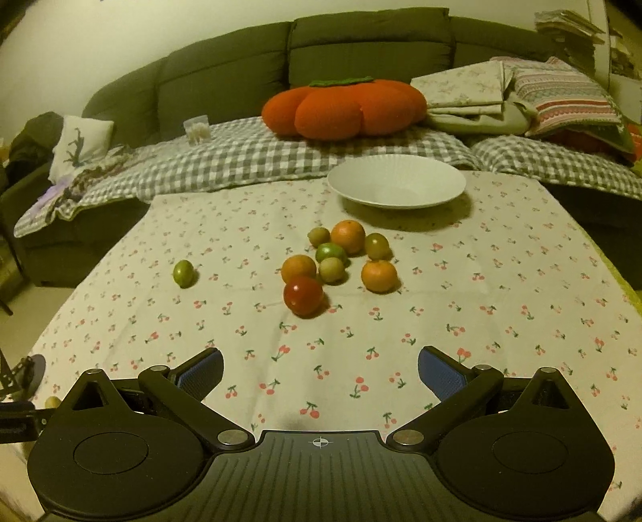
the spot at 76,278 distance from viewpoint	35.1 inches
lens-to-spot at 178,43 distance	39.0 inches
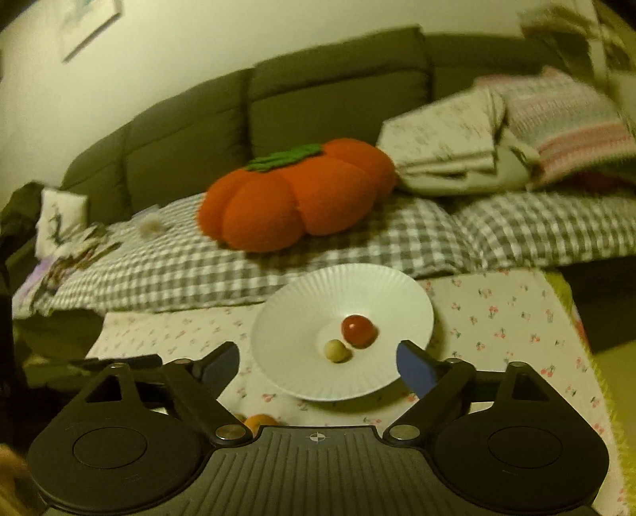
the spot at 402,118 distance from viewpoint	26.1 inches
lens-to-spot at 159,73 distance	37.5 inches
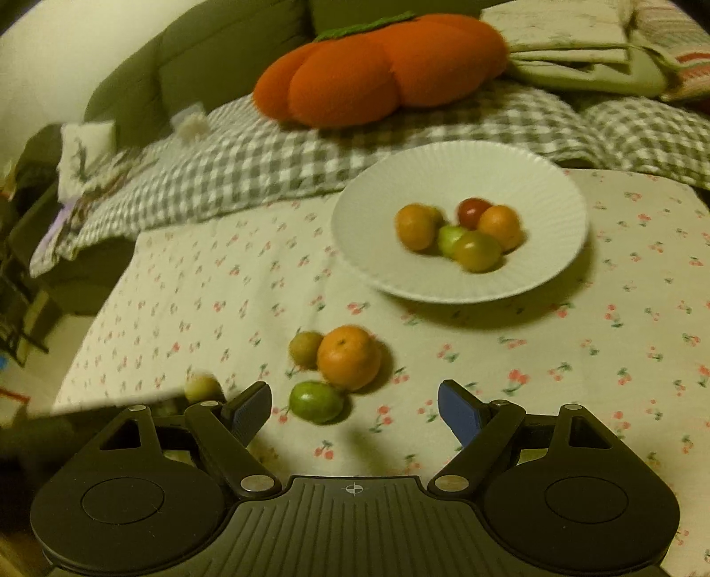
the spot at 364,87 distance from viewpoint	11.7 inches
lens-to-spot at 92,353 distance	13.9 inches
